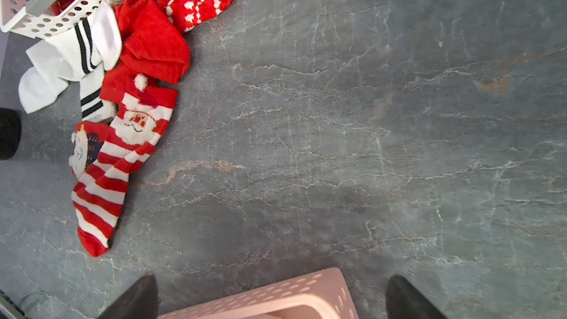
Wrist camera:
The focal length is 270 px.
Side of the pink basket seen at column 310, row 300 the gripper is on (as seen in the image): left
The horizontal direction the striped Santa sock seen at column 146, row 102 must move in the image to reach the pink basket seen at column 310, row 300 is right.
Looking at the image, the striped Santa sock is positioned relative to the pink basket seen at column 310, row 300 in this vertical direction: up.
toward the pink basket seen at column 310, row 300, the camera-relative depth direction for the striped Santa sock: closer
